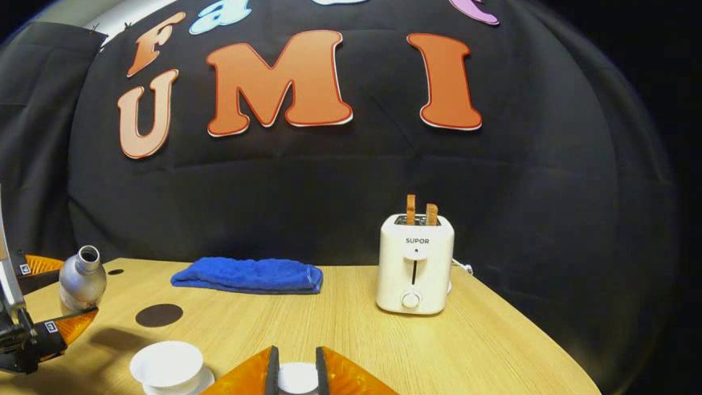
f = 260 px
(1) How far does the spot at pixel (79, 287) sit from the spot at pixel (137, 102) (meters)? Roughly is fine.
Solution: 0.78 m
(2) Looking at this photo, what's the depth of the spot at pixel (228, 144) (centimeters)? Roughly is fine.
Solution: 59 cm
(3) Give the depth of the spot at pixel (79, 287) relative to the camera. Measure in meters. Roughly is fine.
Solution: 0.14 m
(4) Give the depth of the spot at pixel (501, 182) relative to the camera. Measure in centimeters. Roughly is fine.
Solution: 53 cm
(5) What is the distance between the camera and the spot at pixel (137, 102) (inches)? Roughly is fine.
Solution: 23 in
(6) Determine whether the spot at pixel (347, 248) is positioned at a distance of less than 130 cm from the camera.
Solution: yes
